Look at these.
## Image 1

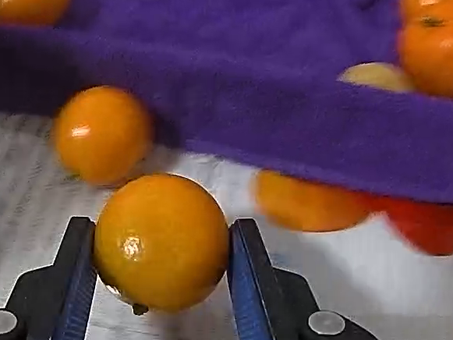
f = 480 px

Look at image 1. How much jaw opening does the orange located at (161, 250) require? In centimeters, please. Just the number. 3.2
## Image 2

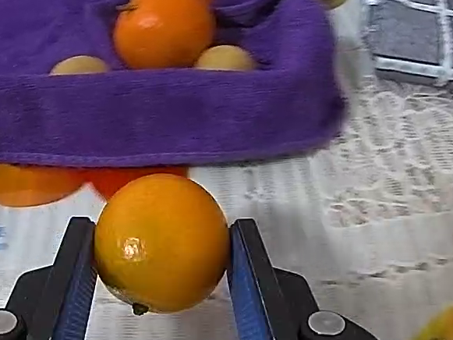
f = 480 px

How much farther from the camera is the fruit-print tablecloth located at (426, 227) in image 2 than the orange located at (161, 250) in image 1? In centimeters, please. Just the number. 4.1
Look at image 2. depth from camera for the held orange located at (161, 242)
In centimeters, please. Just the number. 10.4
